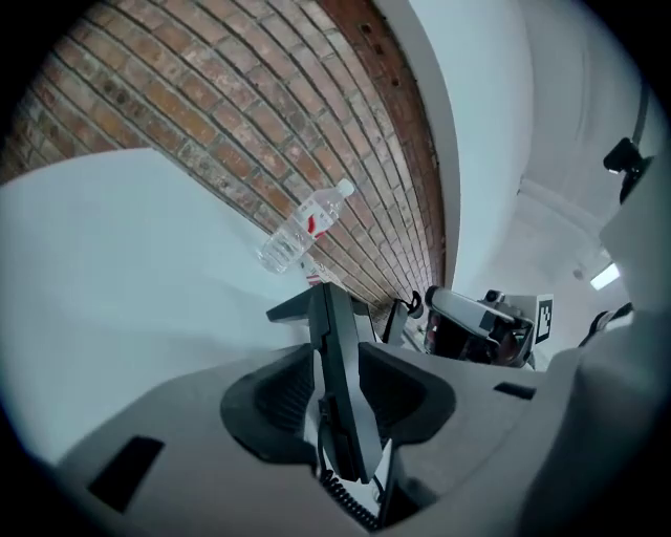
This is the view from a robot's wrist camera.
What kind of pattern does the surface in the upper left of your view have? It has a brick pattern in reddish-brown tones.
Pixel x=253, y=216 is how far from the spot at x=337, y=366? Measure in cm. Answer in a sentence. I get 43.1 cm.
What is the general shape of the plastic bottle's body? Roughly cylindrical
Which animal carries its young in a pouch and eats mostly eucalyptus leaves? The koala carries its young in a pouch and eats mostly eucalyptus leaves.
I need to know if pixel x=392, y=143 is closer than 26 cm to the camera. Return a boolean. False
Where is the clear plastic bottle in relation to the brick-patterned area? The bottle is in front of or on the brick-patterned area, just beyond your gripper.
